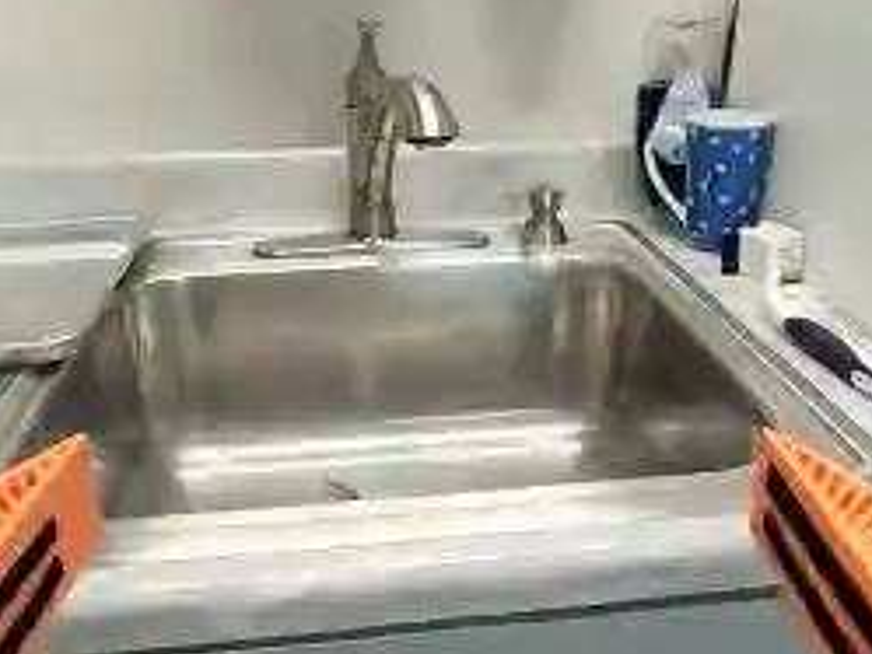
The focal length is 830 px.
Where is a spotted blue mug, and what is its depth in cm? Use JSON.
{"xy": [730, 145], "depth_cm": 84.7}
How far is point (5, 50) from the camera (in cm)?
91.2
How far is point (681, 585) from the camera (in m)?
0.478
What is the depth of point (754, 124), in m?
0.847
